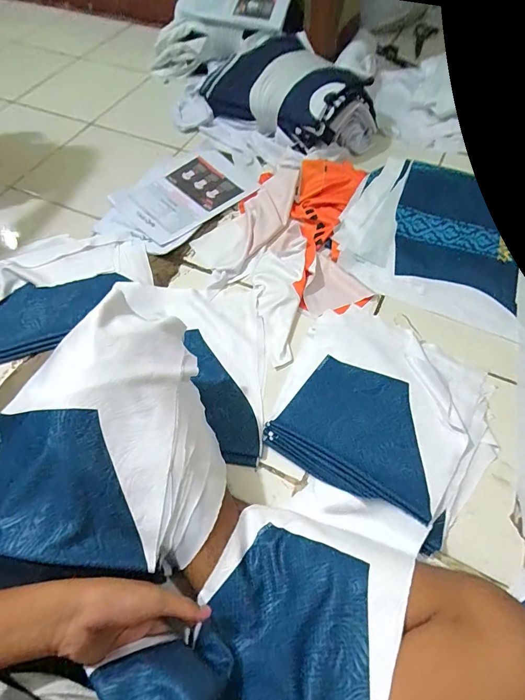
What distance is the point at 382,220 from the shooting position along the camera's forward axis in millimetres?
806

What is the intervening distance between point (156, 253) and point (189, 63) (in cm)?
83.6

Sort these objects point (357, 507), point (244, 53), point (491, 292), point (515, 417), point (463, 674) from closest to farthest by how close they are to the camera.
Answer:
point (463, 674) < point (357, 507) < point (515, 417) < point (491, 292) < point (244, 53)

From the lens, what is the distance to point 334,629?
0.360 meters

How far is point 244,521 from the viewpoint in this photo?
0.461m

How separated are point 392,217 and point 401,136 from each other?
0.364 metres

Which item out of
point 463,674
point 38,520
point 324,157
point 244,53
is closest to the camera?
point 463,674

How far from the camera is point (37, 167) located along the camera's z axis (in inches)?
41.24

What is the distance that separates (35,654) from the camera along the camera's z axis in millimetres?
307

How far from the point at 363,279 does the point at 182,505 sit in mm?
542

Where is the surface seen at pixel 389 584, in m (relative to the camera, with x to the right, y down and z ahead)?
(0.128, 0.236, 0.387)

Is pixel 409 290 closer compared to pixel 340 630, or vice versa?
pixel 340 630

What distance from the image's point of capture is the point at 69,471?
0.399 meters

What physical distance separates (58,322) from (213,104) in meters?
0.775

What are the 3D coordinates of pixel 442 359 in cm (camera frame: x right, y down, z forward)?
(30.5, 1.6, 65.3)

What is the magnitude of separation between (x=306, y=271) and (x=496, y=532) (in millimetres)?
515

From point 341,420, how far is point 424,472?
13.6 cm

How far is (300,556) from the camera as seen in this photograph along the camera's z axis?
42.4 cm

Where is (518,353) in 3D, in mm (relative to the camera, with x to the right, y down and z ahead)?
(437, 6, 656)

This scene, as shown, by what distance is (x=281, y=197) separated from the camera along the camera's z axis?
0.867 metres

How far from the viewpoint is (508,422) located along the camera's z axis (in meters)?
0.599

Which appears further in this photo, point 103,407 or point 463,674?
point 103,407

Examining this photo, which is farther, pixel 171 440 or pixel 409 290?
pixel 409 290
